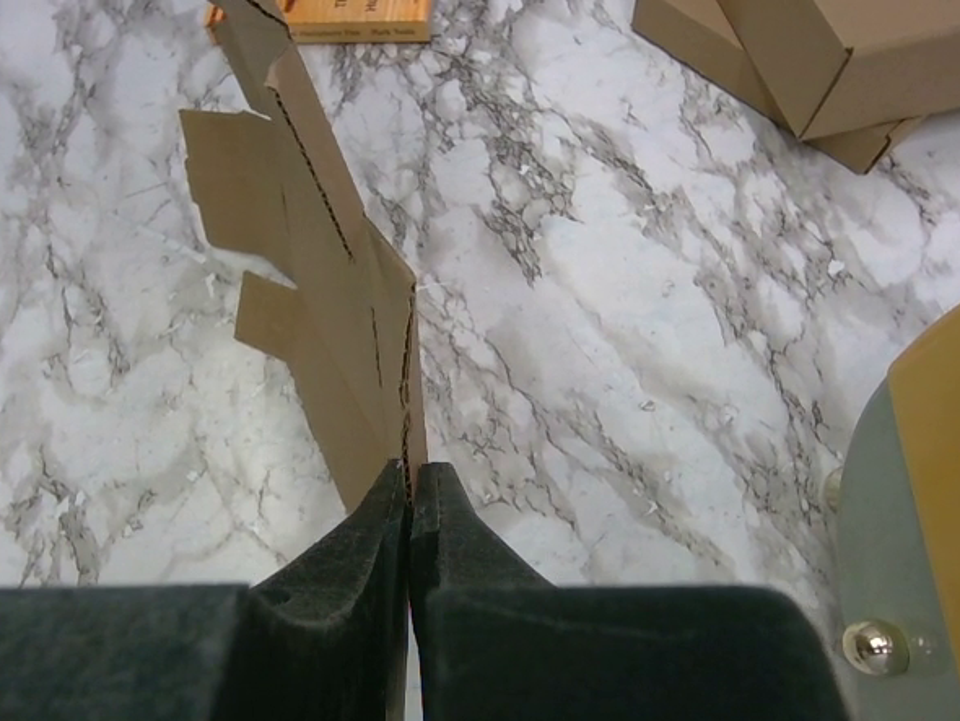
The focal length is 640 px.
1. Pushing the box seen at (843, 65) from its left side in the image, would it travel toward the edge or the middle of the photo?
The edge.
2. Measured horizontally, which side edge of the photo is a longer distance from the box seen at (843, 65): left or right?
Left.
